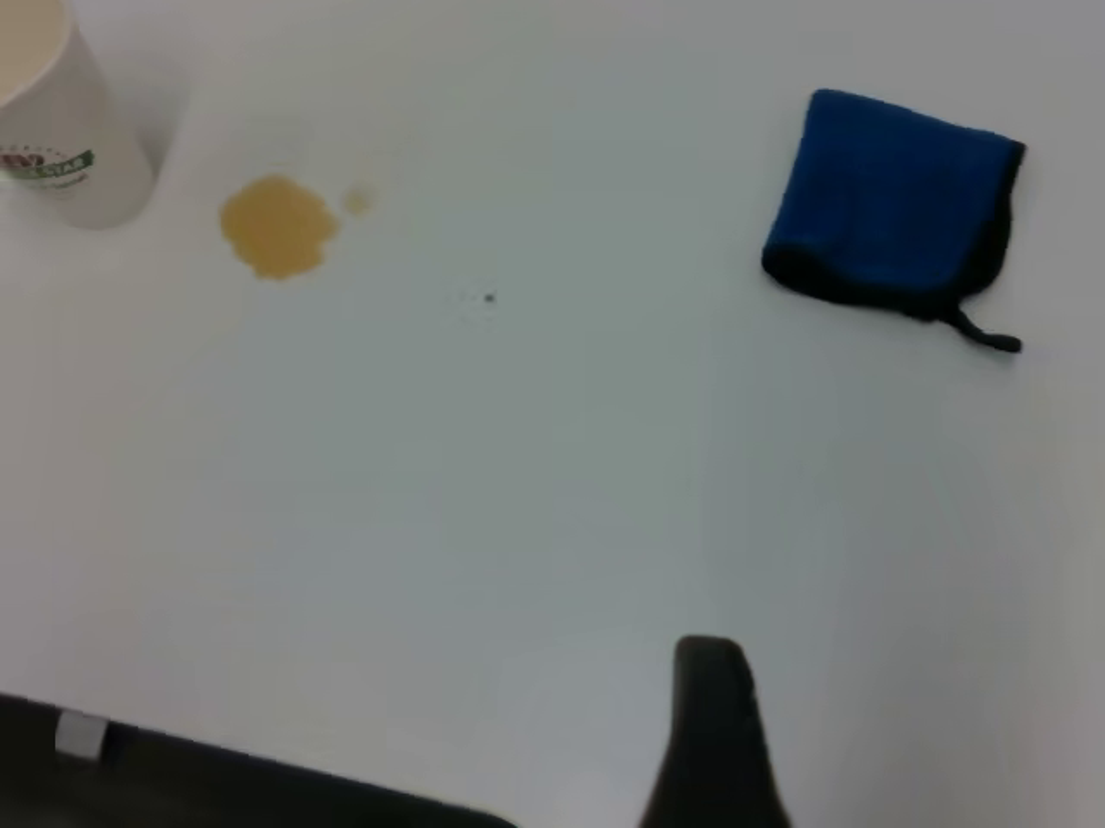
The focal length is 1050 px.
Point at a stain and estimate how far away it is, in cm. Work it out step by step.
Location: (278, 225)
Edge pixels: (239, 255), (322, 199)
Span in pixels = √((322 - 239)² + (255 - 199)²) = 100 px
Physical span ≈ 5.4 cm
Distance = focal length · physical span / span in pixels = 1050 · 5.4 / 100 = 56.7 cm
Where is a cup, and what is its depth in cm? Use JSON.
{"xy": [71, 150], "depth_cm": 51.7}
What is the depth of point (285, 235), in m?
0.570
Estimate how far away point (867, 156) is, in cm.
54.4
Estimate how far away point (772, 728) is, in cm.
44.2
